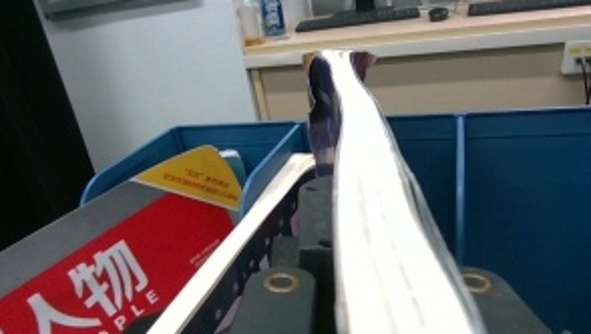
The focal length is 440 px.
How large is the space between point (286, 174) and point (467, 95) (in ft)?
3.96

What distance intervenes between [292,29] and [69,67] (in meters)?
0.84

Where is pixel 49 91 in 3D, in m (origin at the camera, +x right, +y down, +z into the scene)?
(-0.776, -0.237, 1.413)

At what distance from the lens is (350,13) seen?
1.71 metres

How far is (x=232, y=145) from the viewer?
258 millimetres

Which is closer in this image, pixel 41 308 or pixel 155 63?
pixel 41 308

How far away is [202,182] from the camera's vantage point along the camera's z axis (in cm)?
23.6

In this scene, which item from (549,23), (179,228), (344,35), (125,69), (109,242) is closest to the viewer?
(109,242)

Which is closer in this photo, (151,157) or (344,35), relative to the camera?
(151,157)

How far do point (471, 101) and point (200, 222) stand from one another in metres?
1.21

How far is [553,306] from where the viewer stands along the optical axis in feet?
0.79

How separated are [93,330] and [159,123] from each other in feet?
5.04

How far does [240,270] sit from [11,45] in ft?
5.03

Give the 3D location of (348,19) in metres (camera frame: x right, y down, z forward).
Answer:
(0.191, -0.523, 1.563)

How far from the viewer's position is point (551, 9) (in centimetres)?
125.1

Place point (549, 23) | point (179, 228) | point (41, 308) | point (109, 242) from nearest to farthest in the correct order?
point (41, 308) → point (109, 242) → point (179, 228) → point (549, 23)

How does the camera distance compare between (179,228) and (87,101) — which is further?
(87,101)

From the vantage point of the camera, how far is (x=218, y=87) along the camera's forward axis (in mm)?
1519

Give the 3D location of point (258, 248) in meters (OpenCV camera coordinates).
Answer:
(-0.014, 0.031, 0.165)

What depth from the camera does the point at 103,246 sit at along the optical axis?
0.20m

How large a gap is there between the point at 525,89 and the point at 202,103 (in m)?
1.04

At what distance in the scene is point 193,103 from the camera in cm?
157.3

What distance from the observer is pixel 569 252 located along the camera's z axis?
0.731 ft
